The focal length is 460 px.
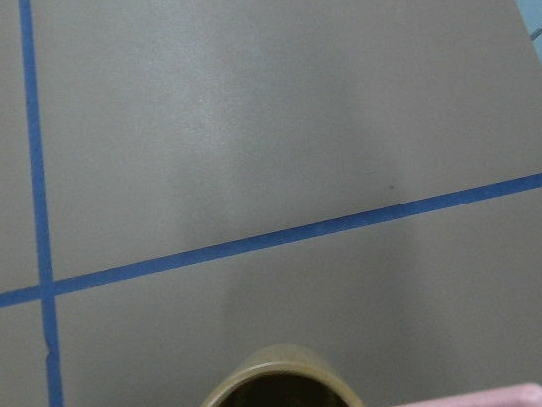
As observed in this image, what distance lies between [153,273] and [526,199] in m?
0.275

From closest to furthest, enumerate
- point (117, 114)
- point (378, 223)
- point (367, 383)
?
point (367, 383) → point (378, 223) → point (117, 114)

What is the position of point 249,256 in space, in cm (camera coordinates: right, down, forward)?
(-1.5, 3.8, 33.4)

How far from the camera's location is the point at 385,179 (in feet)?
1.120

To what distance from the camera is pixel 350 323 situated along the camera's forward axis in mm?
322

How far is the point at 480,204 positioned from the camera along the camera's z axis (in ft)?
1.099

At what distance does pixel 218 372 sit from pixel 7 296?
16.3 centimetres

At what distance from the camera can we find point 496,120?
0.348 m

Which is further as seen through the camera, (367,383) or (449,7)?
(449,7)

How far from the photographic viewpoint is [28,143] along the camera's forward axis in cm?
35.8

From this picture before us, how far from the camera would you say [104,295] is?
1.088 ft

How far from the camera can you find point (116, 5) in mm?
381

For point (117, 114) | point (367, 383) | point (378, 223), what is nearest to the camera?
point (367, 383)

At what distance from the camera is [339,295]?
1.069 ft

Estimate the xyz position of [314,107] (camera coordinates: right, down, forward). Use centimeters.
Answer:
(3.4, -7.5, 35.5)

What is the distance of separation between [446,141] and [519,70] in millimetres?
84

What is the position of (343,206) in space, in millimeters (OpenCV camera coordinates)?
(53, 3, 339)

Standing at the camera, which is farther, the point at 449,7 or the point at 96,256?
the point at 449,7

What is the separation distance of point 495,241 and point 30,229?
1.114 feet

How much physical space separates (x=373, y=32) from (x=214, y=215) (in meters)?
0.194

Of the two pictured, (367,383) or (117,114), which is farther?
(117,114)

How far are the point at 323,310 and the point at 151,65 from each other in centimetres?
23.3

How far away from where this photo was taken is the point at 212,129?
1.164 feet
